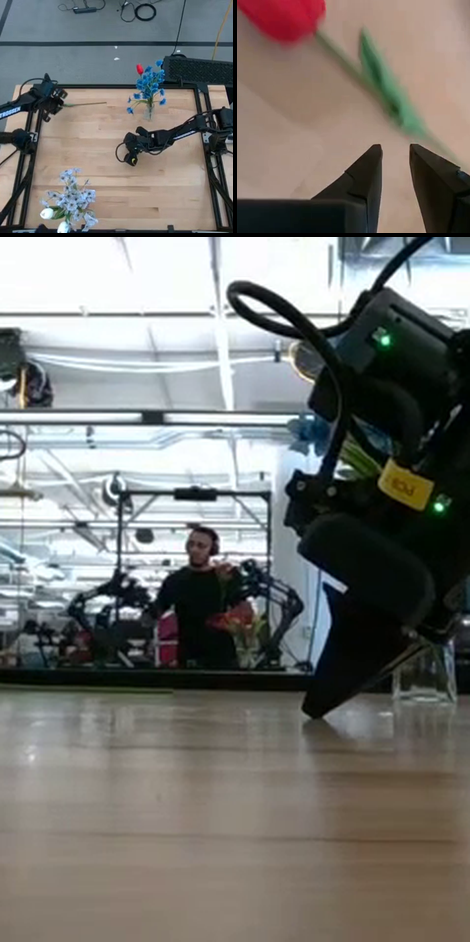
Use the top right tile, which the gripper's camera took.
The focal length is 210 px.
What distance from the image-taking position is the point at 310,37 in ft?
0.394

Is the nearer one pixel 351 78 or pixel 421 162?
pixel 421 162

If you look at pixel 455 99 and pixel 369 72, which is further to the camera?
pixel 455 99

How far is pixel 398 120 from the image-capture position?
6.24 inches

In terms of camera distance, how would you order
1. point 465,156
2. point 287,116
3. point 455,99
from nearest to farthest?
point 287,116 < point 455,99 < point 465,156

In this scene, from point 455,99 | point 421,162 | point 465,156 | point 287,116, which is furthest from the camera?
point 465,156

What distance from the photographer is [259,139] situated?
127mm

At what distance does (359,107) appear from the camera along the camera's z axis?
0.144m

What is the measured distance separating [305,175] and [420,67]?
11.2 cm

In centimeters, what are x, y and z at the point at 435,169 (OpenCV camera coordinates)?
(2.9, 1.9, 7.0)

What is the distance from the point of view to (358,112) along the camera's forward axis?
0.145m

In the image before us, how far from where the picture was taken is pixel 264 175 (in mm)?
135

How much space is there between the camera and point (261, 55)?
11.5 centimetres

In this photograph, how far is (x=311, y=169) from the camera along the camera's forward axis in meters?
0.145

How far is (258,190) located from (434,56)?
15.2cm

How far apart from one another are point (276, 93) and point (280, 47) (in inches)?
0.98

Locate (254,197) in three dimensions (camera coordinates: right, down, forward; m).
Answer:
(-0.062, 0.051, 0.137)

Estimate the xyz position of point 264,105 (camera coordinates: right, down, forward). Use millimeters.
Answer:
(-49, -6, 123)

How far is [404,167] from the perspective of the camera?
0.175 meters

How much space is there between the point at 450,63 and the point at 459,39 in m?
0.019

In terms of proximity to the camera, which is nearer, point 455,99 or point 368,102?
point 368,102

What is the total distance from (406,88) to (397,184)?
84mm

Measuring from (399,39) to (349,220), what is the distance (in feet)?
0.416
